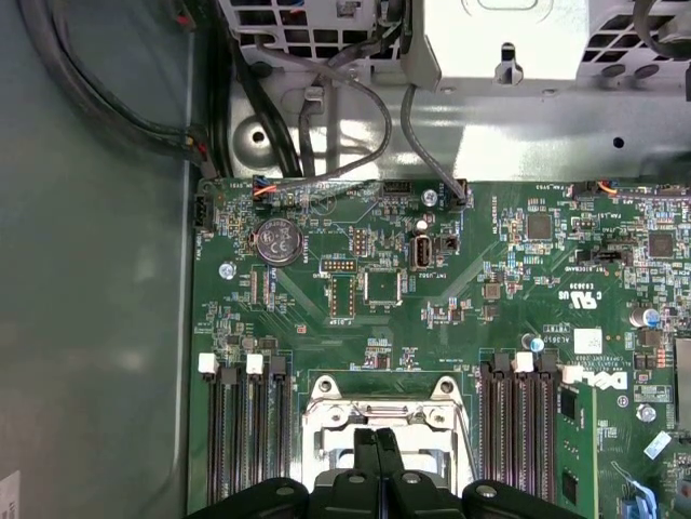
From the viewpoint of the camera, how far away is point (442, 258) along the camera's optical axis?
199 millimetres

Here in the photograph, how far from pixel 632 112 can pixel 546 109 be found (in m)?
0.044

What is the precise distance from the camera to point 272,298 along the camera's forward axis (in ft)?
0.653

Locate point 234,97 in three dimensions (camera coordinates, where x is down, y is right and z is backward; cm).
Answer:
(-8.7, -5.8, -22.1)

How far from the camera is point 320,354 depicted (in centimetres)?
19.7

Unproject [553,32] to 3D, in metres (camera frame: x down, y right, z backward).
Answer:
(-0.067, 0.060, -0.122)

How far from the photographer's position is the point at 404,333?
0.198m

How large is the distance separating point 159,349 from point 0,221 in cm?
9.1

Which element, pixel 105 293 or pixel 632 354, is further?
pixel 632 354

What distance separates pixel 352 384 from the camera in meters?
0.196

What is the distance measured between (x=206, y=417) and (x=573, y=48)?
19.9 centimetres

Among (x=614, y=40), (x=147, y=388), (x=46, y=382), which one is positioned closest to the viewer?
(x=46, y=382)

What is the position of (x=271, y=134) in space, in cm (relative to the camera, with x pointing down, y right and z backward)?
(-6.5, -3.7, -21.4)

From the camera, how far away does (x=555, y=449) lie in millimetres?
189

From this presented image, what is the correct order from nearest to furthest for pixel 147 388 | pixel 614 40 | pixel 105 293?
pixel 105 293
pixel 147 388
pixel 614 40

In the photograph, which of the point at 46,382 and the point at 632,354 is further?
the point at 632,354

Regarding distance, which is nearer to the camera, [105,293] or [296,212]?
[105,293]

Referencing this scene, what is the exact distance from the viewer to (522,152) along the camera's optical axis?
216mm

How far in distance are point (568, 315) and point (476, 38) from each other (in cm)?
13.4

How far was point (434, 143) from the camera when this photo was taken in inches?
8.52

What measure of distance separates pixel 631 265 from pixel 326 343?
0.147 m

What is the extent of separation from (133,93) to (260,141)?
0.078 m

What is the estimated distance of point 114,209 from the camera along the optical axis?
5.42 inches
